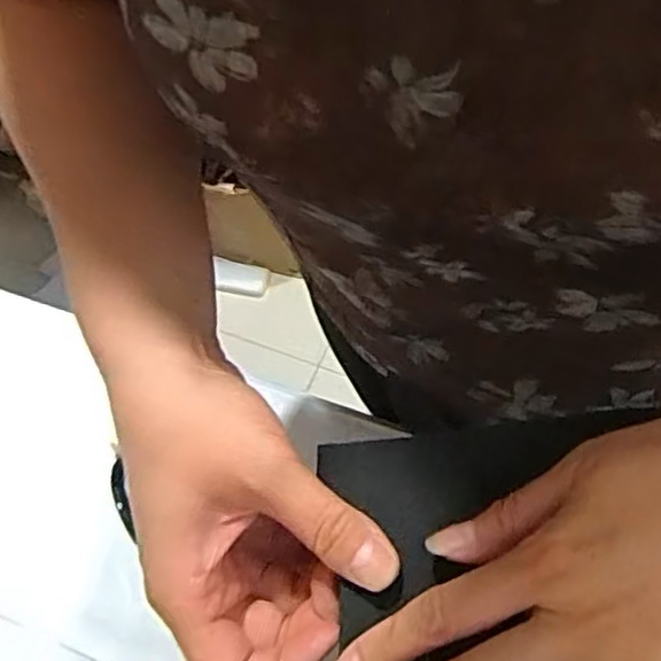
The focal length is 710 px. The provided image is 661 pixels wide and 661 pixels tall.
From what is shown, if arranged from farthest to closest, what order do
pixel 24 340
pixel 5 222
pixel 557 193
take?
pixel 5 222, pixel 24 340, pixel 557 193

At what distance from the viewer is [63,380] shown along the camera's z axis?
1.053 meters

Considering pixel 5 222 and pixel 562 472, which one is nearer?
pixel 562 472

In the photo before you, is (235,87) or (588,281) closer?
(235,87)

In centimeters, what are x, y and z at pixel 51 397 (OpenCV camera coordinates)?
(-35.1, 9.1, 104.3)

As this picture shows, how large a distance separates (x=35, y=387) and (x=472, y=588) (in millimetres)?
911

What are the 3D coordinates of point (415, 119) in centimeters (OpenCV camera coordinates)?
(2.7, -6.1, 21.0)

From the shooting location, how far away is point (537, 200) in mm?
227

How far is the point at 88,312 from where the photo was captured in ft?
1.015

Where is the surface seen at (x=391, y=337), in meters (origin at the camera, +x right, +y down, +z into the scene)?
(0.036, 0.004, 0.382)

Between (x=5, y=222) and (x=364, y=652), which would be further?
(x=5, y=222)

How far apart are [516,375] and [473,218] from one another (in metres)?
0.147

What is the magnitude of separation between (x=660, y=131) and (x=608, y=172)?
22 millimetres

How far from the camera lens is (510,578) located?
0.708 feet

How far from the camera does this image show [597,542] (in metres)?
0.204

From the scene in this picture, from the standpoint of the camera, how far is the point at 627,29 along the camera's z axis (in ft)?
0.563

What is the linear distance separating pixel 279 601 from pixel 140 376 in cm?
10.5

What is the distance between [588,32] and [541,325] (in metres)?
0.157

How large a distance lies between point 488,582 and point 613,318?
0.416 ft

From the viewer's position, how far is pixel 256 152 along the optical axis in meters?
0.257

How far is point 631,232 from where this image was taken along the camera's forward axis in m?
0.218

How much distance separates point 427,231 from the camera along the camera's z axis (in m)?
0.262

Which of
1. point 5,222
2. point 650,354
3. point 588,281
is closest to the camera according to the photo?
point 588,281
